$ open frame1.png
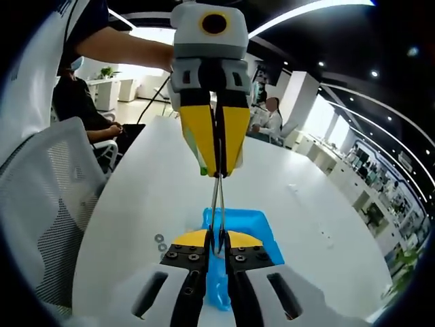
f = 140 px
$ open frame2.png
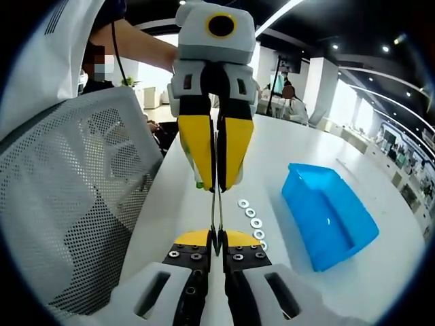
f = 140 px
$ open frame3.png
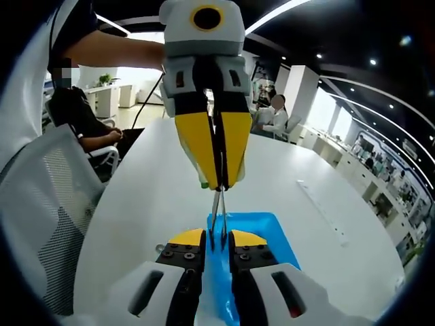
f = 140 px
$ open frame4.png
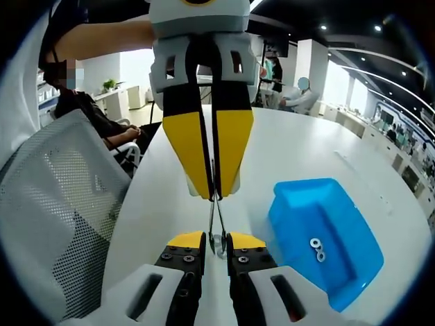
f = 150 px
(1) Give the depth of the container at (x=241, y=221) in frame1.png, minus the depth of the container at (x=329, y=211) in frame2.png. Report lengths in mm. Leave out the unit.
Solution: 75
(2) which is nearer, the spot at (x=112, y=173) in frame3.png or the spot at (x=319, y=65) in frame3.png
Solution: spot at (x=112, y=173) in frame3.png
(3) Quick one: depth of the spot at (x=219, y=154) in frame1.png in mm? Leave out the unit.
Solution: 94
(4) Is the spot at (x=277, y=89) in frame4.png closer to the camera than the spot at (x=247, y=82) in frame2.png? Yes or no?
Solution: no
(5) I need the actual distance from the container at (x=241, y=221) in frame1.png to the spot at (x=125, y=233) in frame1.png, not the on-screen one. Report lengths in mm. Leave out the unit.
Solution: 217
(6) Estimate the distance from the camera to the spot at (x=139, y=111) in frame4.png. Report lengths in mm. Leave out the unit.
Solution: 3318
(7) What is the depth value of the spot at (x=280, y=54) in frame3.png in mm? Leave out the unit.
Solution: 2903
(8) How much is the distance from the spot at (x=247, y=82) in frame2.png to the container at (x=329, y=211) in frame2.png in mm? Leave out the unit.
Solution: 245
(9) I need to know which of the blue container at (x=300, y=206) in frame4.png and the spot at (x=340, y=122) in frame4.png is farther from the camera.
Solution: spot at (x=340, y=122) in frame4.png
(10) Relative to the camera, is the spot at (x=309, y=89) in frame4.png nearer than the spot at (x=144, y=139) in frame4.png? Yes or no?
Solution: no
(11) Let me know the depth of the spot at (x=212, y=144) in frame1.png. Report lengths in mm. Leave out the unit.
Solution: 89
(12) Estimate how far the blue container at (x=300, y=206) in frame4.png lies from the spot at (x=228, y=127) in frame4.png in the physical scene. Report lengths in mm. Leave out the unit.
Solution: 186
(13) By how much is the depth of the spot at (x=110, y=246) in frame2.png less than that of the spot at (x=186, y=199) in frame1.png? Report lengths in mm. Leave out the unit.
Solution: 192
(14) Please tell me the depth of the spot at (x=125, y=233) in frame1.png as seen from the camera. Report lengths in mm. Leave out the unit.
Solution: 185
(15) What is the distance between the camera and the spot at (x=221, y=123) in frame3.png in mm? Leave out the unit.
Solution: 93
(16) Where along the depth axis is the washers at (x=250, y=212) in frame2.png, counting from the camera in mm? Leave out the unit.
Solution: 187
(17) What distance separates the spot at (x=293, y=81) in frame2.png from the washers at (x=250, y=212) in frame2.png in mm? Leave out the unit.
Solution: 4692
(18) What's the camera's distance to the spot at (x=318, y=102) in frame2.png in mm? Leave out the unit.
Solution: 3084
